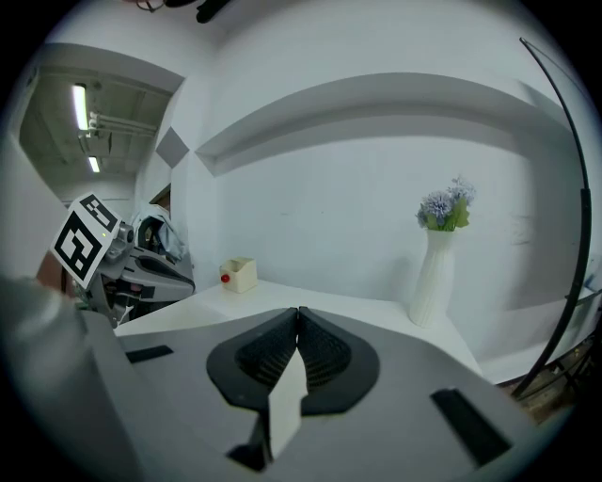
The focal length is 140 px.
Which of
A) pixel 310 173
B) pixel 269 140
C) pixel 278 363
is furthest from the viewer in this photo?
pixel 269 140

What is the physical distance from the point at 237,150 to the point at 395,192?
0.885 m

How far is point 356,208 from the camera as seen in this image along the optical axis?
512 millimetres

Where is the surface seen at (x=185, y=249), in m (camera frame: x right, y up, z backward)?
(-0.633, -0.060, -0.647)

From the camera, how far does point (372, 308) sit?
0.377m

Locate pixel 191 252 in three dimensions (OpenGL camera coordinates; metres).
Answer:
(-0.703, -0.094, -0.769)

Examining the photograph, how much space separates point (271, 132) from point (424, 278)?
2.884 ft

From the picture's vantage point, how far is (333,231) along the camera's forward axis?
0.559 m

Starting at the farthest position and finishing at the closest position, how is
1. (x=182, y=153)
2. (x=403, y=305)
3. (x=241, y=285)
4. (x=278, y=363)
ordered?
(x=182, y=153) > (x=241, y=285) > (x=403, y=305) > (x=278, y=363)

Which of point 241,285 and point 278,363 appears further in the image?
point 241,285

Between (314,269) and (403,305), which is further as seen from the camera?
(314,269)

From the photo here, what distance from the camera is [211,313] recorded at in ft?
1.151

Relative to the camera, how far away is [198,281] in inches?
32.00

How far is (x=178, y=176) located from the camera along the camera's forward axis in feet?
2.552

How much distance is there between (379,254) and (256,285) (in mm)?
499

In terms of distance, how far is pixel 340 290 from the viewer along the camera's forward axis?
0.567 meters

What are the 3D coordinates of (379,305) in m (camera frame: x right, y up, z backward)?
(0.241, -0.210, -0.385)

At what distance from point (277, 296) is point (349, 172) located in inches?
21.05

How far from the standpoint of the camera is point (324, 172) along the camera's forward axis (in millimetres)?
550

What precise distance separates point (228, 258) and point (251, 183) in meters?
0.505

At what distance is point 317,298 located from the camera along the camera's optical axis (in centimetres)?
45.4

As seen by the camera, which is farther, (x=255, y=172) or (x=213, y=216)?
(x=213, y=216)

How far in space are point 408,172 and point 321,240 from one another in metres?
0.427
